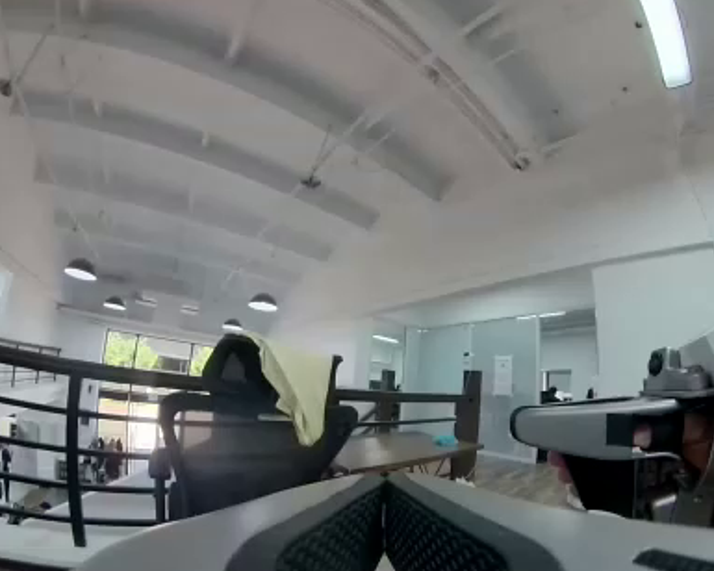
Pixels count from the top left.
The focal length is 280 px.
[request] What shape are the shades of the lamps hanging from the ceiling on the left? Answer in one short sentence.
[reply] The lamp shades are dome-shaped.
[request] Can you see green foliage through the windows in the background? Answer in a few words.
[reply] Yes, through the windows.
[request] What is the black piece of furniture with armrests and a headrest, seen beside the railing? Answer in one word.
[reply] Chair
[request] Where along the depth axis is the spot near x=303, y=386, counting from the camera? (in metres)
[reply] 0.5
